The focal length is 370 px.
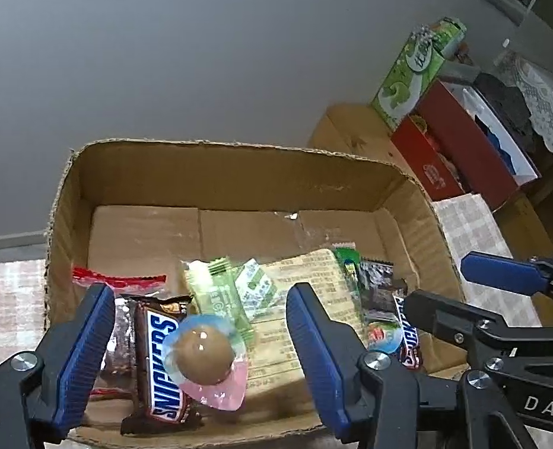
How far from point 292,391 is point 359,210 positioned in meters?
0.18

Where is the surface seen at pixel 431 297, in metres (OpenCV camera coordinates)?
(0.074, 0.034, 0.159)

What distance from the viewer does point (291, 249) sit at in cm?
28.1

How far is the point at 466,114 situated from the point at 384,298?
618mm

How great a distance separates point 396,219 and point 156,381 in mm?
235

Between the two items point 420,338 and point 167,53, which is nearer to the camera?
point 420,338

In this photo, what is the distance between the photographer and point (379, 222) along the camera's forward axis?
323 millimetres

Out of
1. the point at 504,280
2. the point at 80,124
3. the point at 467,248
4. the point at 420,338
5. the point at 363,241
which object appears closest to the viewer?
the point at 504,280

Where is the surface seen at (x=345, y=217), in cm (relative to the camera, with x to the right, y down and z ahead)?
(6.0, -0.5, 31.3)

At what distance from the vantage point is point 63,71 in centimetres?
48.3

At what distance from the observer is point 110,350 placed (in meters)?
0.17

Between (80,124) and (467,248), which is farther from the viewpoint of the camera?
(80,124)

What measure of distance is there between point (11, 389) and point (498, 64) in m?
1.36

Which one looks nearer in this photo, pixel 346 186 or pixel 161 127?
pixel 346 186

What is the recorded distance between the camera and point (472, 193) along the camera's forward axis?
0.73 metres

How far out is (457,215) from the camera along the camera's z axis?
1.287ft

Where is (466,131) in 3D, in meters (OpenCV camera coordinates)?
(0.424, -0.187, 0.706)

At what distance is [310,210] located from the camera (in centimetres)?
30.2

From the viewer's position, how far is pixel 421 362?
0.835 feet

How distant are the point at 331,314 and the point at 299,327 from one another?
12.0cm

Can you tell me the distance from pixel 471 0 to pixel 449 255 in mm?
819

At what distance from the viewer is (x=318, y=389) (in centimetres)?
8.5

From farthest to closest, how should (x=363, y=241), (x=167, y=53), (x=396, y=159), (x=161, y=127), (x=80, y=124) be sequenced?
(x=396, y=159) > (x=161, y=127) > (x=80, y=124) > (x=167, y=53) > (x=363, y=241)
